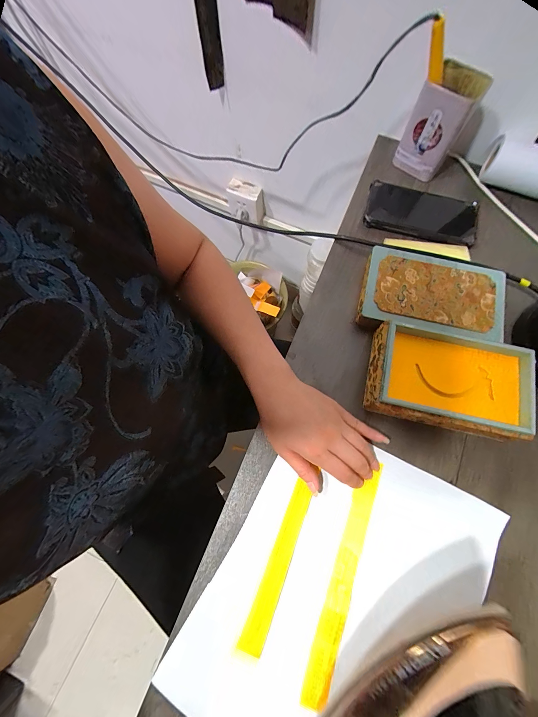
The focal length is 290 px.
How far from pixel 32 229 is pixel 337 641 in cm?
44.3

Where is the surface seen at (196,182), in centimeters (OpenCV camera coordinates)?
(-19.7, -48.5, 81.7)

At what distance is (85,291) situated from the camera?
0.656 feet

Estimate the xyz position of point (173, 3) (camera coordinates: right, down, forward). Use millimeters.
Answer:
(-153, -568, 484)

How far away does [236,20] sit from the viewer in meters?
0.468

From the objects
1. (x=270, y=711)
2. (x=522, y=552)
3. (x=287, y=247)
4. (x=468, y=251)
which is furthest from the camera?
(x=287, y=247)

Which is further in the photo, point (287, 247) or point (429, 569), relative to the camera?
point (287, 247)

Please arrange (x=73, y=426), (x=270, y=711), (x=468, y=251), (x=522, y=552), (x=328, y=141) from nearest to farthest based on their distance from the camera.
(x=73, y=426) → (x=270, y=711) → (x=522, y=552) → (x=468, y=251) → (x=328, y=141)

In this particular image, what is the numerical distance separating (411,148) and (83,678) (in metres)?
1.540

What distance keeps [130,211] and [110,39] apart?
0.672 m

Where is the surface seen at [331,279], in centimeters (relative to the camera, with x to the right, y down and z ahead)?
(9.2, -11.5, 42.1)

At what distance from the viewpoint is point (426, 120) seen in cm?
38.8

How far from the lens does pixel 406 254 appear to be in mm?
397

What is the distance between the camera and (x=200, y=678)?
0.929 ft

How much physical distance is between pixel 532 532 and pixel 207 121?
888 millimetres

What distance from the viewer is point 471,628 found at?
0.193 meters

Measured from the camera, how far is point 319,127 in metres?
0.555

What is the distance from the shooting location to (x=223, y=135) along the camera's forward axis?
0.644m

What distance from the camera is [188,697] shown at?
27.7 cm

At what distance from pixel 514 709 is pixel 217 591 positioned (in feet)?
0.843

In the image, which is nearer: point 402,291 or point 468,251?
point 402,291

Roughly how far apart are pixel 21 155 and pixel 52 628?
4.275ft

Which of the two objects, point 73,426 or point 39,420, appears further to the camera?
point 73,426
